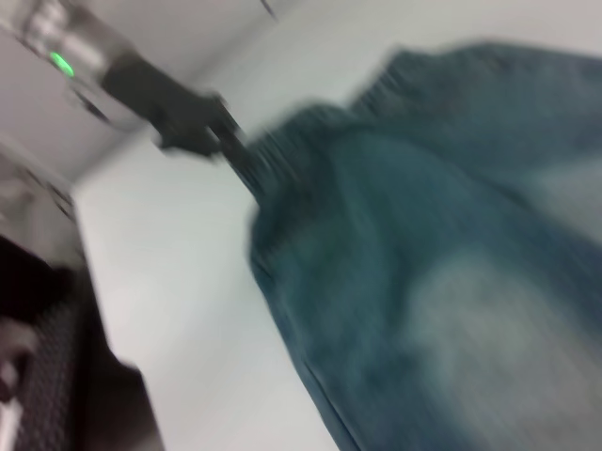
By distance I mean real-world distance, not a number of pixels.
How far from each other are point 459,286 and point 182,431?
0.800 feet

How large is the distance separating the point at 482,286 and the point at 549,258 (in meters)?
0.04

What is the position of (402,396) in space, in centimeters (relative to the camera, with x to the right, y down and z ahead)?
(6.0, 10.7, 36.0)

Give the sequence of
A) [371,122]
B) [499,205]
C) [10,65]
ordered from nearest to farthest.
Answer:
[499,205], [371,122], [10,65]

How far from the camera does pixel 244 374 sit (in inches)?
17.77

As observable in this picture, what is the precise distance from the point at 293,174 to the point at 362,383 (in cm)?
23.4

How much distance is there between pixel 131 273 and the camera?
2.081 feet

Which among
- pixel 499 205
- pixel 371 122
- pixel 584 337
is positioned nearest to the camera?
pixel 584 337

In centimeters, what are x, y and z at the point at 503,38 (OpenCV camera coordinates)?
(18.2, -17.5, 53.1)

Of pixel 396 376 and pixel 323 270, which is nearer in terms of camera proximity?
pixel 396 376

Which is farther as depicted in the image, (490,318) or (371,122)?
(371,122)

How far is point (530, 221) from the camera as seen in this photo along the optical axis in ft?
1.25

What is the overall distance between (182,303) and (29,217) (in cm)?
276.2

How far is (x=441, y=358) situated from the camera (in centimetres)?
36.0

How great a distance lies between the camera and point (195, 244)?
1.971 ft

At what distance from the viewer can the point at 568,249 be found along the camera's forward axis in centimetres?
35.8

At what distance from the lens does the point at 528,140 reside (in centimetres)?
42.9

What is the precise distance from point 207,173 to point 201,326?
0.23 m

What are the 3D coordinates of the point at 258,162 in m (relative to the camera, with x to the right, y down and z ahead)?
(-0.051, -0.068, 0.594)

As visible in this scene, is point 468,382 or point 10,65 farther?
point 10,65

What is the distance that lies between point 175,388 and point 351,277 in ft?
0.60

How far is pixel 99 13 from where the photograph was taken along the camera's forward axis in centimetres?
75.7

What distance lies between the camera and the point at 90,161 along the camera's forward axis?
2.853 feet
